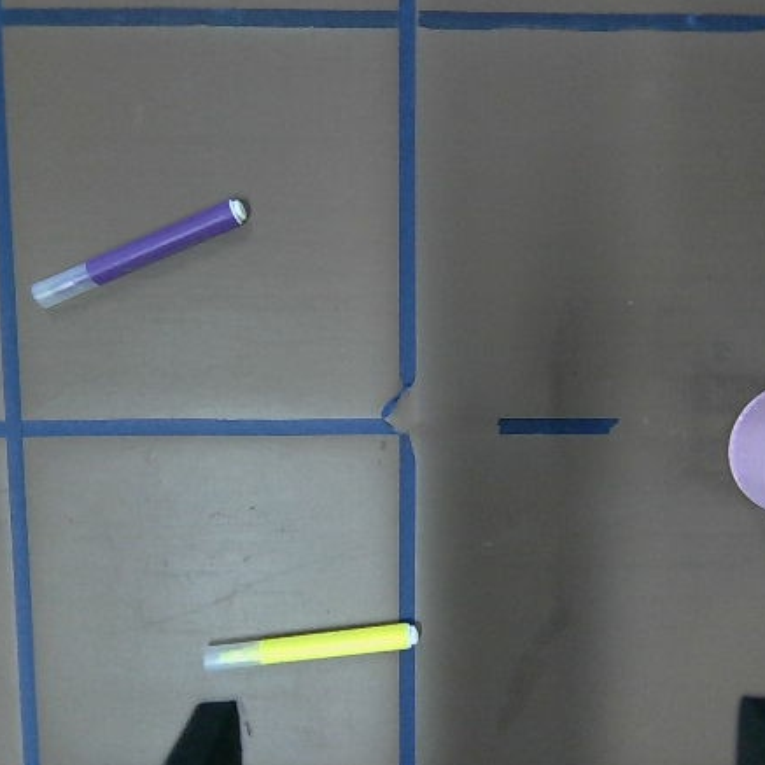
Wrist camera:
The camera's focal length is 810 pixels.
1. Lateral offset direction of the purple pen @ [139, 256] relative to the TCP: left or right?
Left
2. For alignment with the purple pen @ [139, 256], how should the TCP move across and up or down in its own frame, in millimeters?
183 millimeters left; 118 millimeters up
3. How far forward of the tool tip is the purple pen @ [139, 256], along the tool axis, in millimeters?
~329 millimeters
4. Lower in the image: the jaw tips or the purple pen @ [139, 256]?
The jaw tips
